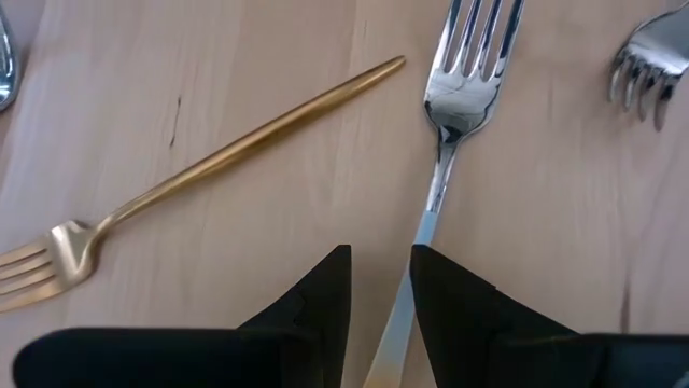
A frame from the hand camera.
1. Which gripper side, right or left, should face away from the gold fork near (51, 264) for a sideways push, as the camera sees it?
right
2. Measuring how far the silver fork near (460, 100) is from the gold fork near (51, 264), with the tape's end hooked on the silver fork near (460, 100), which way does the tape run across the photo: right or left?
left
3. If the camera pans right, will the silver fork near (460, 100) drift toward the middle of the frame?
yes
